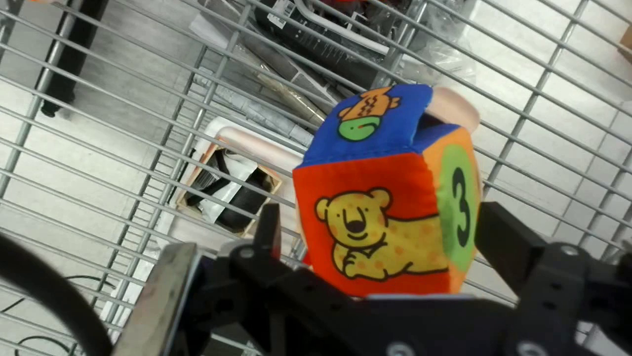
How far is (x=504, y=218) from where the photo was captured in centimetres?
14.1

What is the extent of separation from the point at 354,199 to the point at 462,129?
3.05 inches

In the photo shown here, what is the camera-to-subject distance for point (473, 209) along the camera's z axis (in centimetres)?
20.1

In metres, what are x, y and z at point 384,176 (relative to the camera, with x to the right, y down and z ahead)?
(0.032, -0.001, 0.173)

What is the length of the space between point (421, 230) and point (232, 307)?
0.307 feet

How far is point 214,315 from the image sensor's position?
0.368 ft

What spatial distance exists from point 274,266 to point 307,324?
0.027 metres

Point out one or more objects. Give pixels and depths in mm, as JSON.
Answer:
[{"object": "cube", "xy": [377, 198], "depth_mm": 178}]

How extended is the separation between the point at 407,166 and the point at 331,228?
5.6 cm

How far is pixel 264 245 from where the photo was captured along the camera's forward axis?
0.403 feet

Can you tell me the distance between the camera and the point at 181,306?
9.4 centimetres

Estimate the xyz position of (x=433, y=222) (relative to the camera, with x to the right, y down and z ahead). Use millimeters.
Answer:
(53, 20, 165)

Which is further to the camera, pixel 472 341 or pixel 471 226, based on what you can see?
pixel 471 226

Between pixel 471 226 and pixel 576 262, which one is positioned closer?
pixel 576 262

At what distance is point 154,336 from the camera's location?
0.082m

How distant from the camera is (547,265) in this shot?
10.3cm

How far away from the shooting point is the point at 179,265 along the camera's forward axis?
107mm

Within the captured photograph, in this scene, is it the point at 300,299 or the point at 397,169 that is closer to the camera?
the point at 300,299
